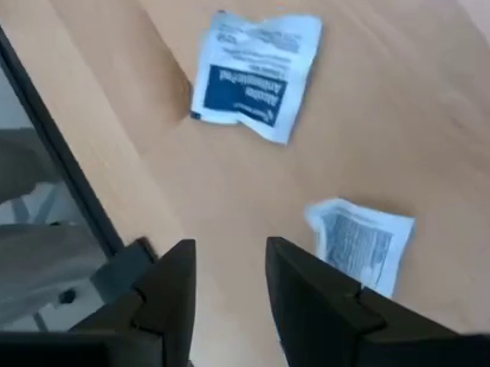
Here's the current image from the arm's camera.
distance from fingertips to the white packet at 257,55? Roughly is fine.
8 centimeters, roughly.

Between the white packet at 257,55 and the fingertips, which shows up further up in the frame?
In the frame, the white packet at 257,55 appears further up.

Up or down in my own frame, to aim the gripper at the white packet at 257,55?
You'd move up.

